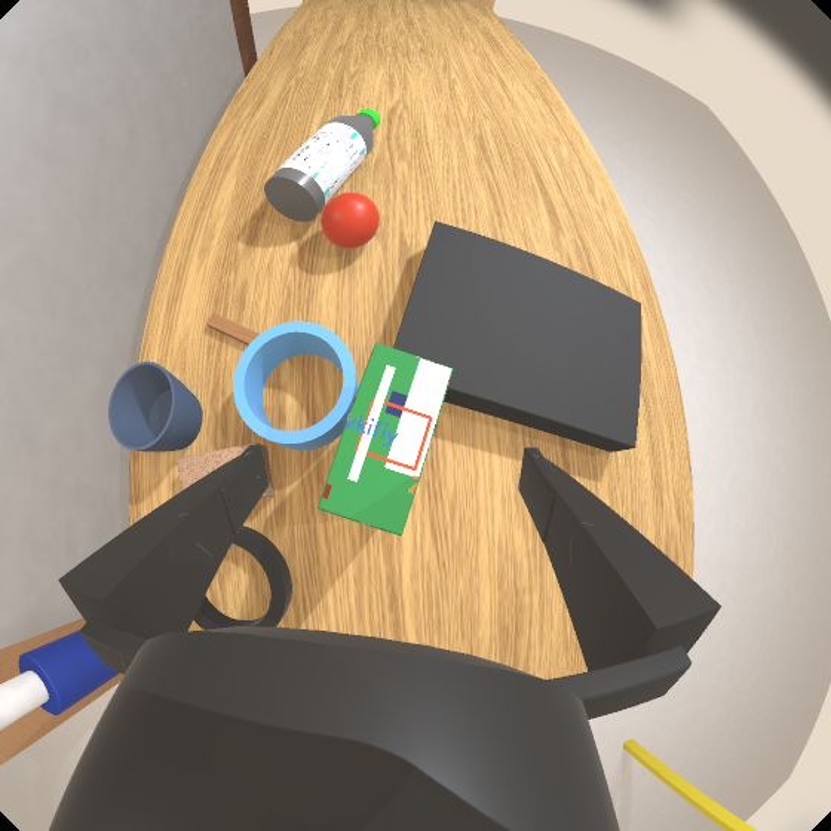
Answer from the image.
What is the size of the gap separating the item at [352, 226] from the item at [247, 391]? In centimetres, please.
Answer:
9.5
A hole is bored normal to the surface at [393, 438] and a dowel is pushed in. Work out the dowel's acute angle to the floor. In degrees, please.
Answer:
90
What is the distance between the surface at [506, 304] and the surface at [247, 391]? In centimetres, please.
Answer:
22.3
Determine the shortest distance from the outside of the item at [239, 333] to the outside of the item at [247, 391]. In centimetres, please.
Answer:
1.3
